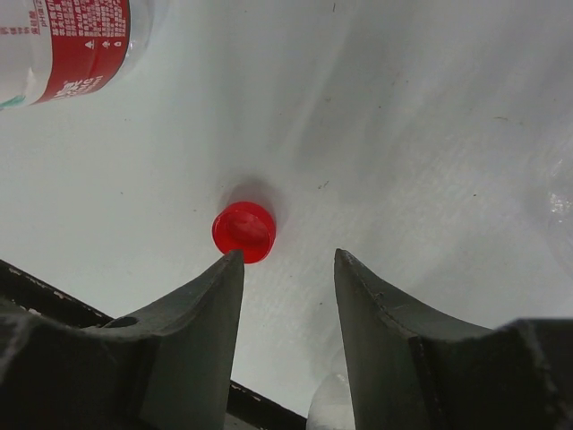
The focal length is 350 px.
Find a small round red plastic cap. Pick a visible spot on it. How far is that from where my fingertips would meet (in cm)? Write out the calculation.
Where the fingertips would meet: at (287, 257), depth: about 14.9 cm
Small round red plastic cap: at (245, 227), depth: about 18.6 cm
Forward = object depth - fingertip depth = 18.6 - 14.9 = 3.7 cm
Right of the fingertips: about -2.3 cm
Down from the fingertips: about -1.1 cm
Distance = sqrt(forward^2 + right^2 + down^2) = sqrt(3.7^2 + (-2.3)^2 + (-1.1)^2) = 4.5 cm
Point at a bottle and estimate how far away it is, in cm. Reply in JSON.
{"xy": [66, 48], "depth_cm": 10.8}
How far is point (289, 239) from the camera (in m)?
0.189
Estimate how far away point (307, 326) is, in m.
0.213
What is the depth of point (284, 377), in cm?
23.8
